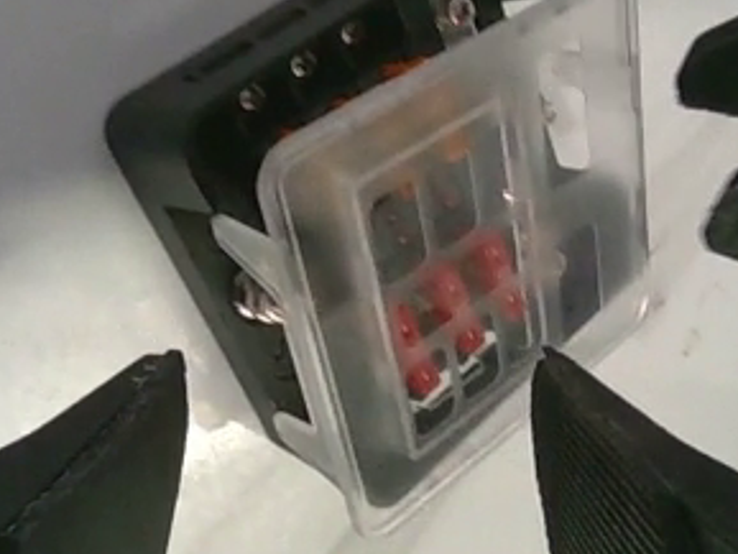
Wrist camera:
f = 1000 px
The camera depth at the point at <713, 299> is 30.5 cm.
Measured from the camera, the point at <248, 108> is 16.0 cm away.
From the lens, the point at <626, 105> is about 19.5 cm away.
Straight-line distance, the point at <693, 289> to the point at <248, 108>: 18.2 cm.
Taking depth into account, the point at <279, 328> and the point at <713, 299> are 17.8 cm apart.
Of the point at <496, 213> and the point at <693, 289>, the one sitting further away is the point at <693, 289>.
The point at <366, 501> has a depth from the camera of 18.1 cm.
